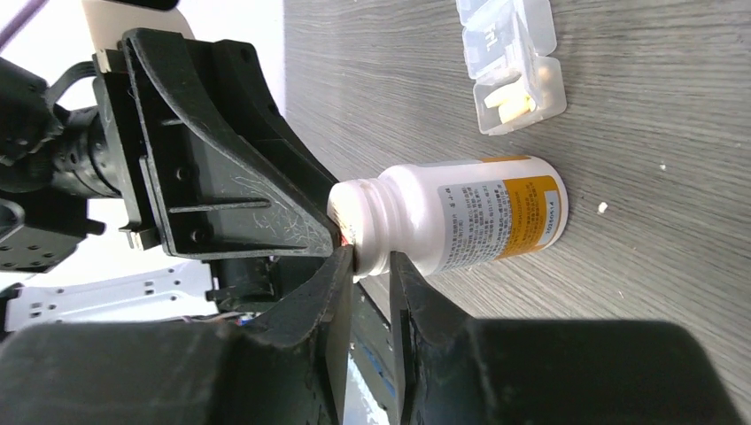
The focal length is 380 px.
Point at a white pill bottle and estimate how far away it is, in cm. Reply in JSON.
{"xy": [462, 212], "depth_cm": 15.3}
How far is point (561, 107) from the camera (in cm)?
17.3
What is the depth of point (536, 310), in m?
0.207
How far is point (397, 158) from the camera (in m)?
0.324
